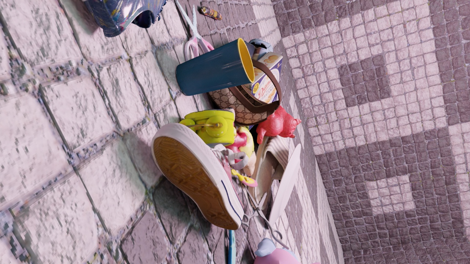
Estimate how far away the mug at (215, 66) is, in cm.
58.2
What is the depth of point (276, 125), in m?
0.821
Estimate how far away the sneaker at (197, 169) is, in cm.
49.3
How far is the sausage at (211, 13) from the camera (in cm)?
84.8
